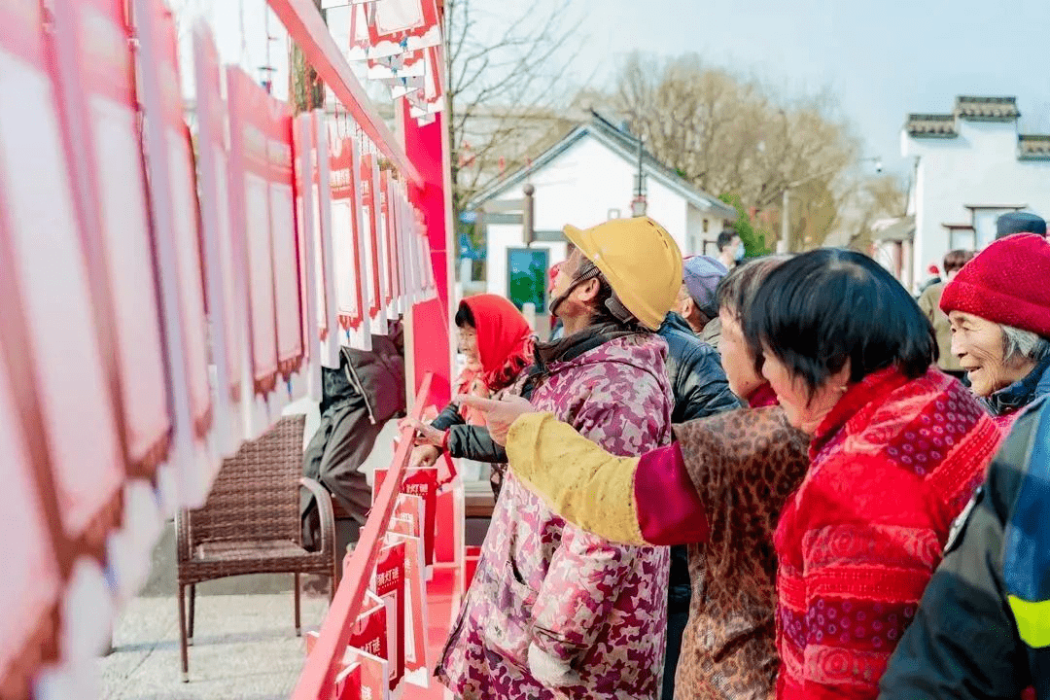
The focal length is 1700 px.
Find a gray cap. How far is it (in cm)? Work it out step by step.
Position in the image: (704, 281)
Edge pixels: (699, 255), (709, 317)
Apparent span = √((709 − 699)² + (317 − 255)²) = 63 px
Physical span ≈ 17.6 cm
Depth = focal length × physical span / apparent span = 1700 × 17.6 / 63 = 474.9 cm
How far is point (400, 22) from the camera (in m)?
3.847
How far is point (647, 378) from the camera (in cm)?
337.0
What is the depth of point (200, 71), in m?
2.373
